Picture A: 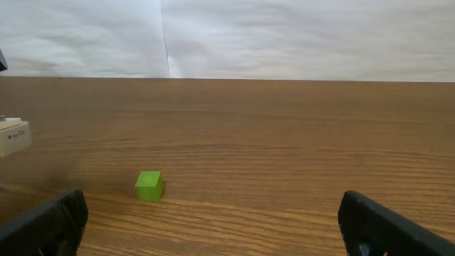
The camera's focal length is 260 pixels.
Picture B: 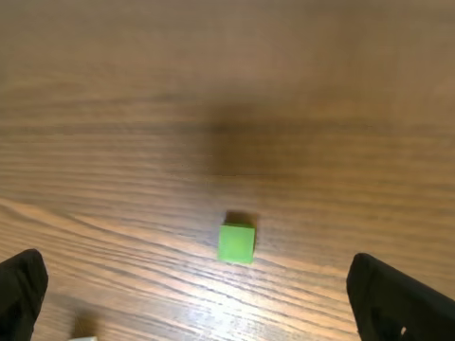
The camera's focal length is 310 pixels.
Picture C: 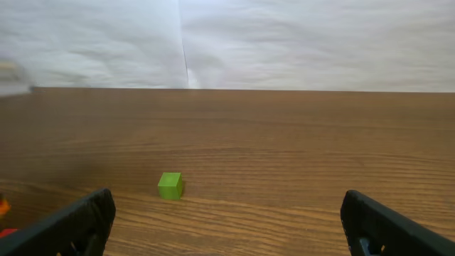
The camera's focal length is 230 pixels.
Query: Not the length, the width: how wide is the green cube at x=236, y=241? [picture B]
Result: 2.7 cm or so.
